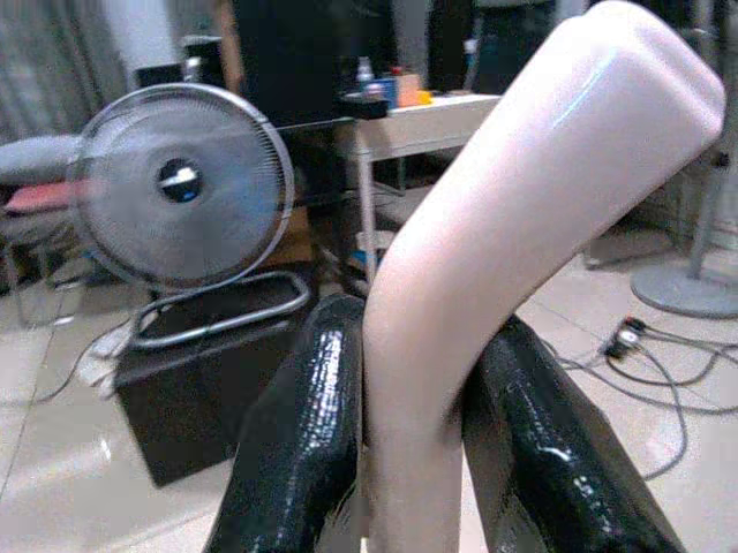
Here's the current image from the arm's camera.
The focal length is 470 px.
is the camera less than 2 inches away from the point at 424,256
(Y/N)
Answer:
N
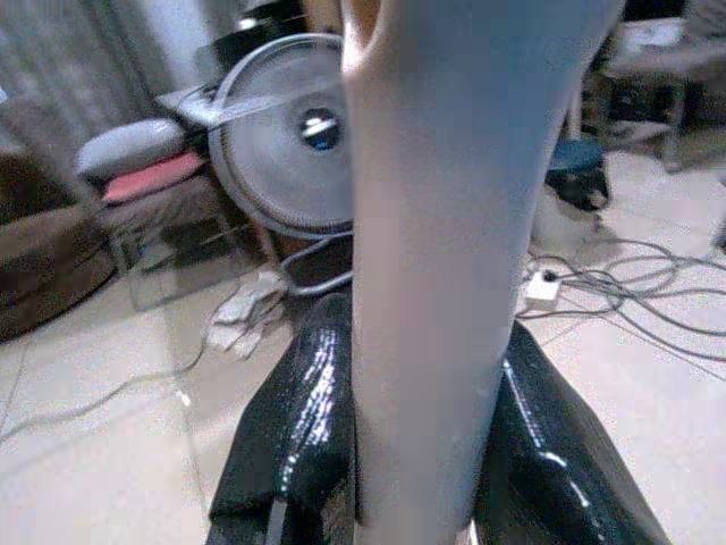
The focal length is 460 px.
is the camera less than 40 inches away from the point at 246,330
(Y/N)
Answer:
N
